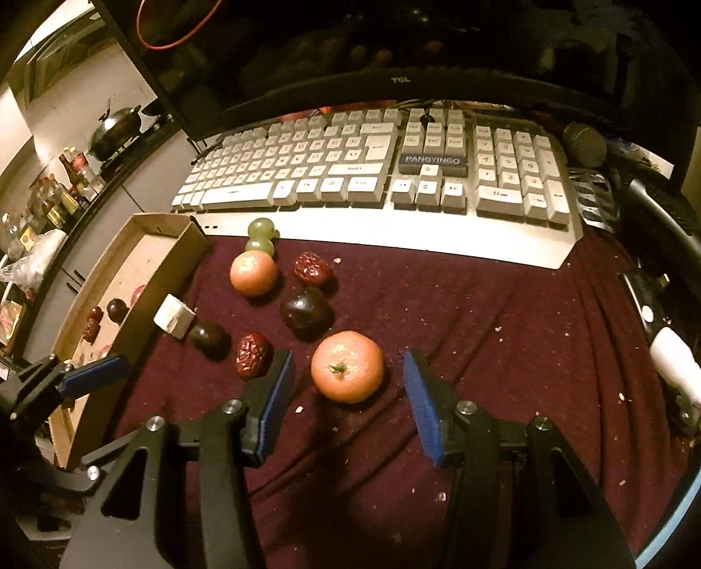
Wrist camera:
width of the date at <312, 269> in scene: 2 cm
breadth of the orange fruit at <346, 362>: 4 cm
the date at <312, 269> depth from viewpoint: 17 cm
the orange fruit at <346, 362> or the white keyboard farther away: The white keyboard
